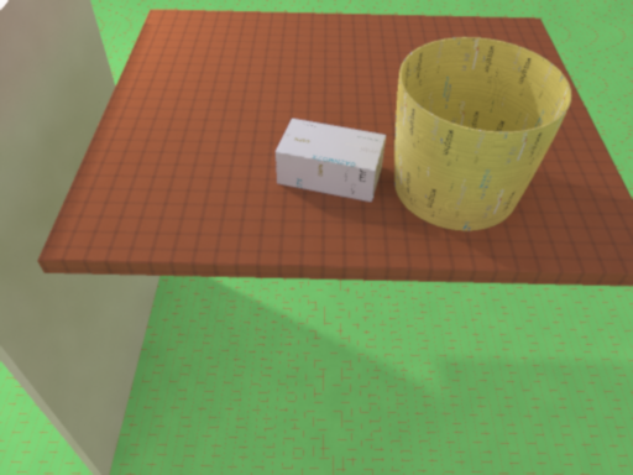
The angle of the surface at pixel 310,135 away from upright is 90°.
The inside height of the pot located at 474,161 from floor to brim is 17.5 centimetres.
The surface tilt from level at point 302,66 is 0°.
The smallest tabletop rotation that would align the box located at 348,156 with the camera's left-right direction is 15°.
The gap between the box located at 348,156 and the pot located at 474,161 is 1.7 centimetres.
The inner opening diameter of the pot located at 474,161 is 20.8 centimetres.
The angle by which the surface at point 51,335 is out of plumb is 0°.
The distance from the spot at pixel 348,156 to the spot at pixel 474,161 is 18.6 centimetres.
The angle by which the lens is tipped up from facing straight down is 42°.
